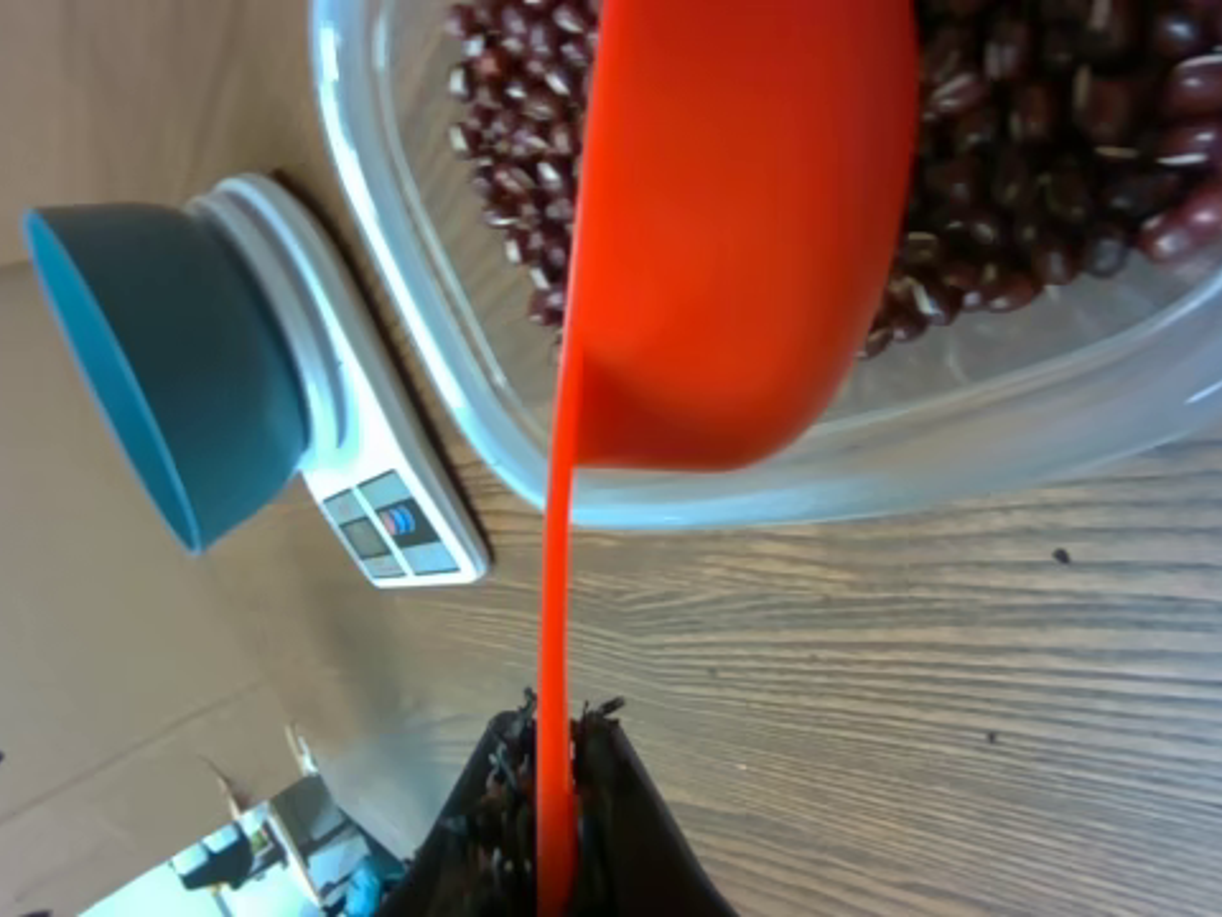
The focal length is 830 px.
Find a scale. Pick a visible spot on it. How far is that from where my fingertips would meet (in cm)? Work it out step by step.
Where the fingertips would meet: at (573, 758), depth ≈ 9.5 cm
Scale: at (370, 467), depth ≈ 39.4 cm
Forward = object depth - fingertip depth = 39.4 - 9.5 = 29.9 cm
Right of the fingertips ≈ -9.8 cm
Down from the fingertips ≈ -2.9 cm
Total distance = sqrt(forward^2 + right^2 + down^2) = sqrt(29.9^2 + (-9.8)^2 + (-2.9)^2) = 31.6 cm
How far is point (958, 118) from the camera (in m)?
0.114
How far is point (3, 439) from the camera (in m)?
0.967
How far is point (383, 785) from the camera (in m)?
0.808
